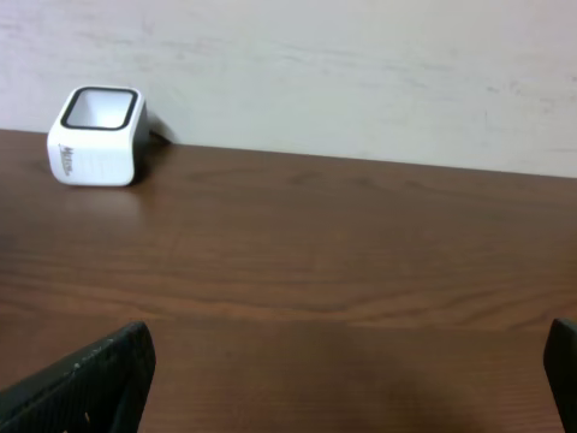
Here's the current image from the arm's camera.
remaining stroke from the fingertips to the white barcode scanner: 13.8 inches
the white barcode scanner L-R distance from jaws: 10.6 inches left
